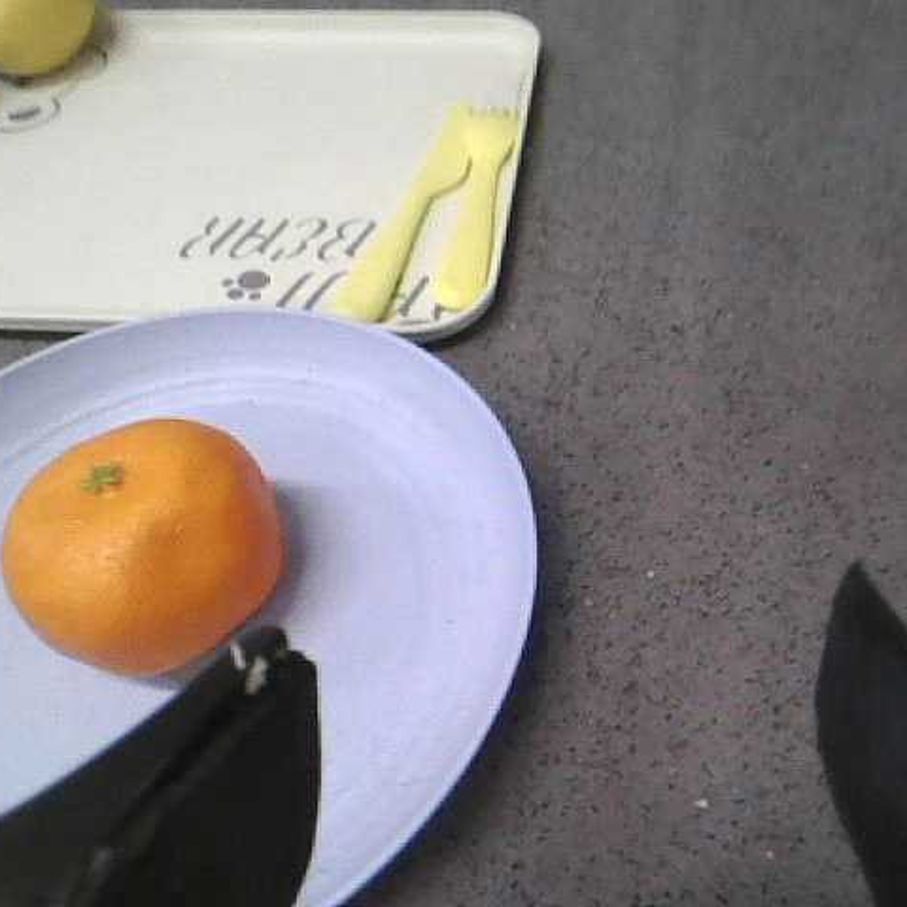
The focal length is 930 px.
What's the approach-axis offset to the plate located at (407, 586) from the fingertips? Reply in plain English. Approx. 16.0 cm.
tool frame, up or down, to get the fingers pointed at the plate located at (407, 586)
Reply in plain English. Go down.
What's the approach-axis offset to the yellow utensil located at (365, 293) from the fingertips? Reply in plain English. Approx. 27.6 cm.
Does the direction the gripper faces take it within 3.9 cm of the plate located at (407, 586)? No.
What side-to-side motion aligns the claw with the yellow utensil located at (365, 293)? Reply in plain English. Best guess: 7.7 cm to the left.
